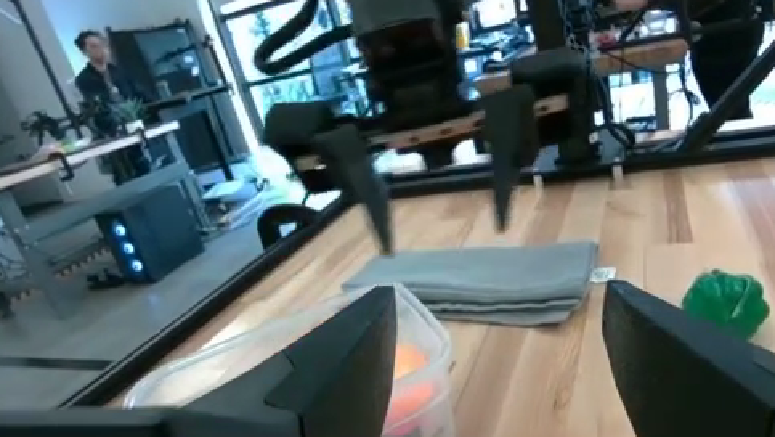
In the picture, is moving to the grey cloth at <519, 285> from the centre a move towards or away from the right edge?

towards

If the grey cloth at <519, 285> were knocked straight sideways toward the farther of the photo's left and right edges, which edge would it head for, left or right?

left

